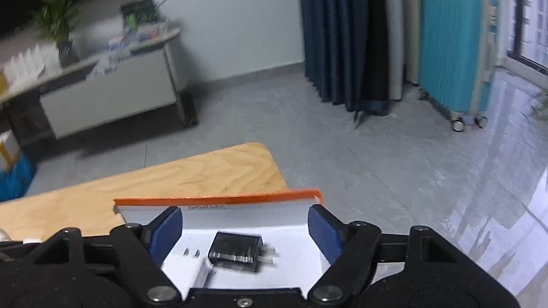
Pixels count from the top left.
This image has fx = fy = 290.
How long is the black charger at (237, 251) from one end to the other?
around 5.7 cm
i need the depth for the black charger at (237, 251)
around 22.9 cm
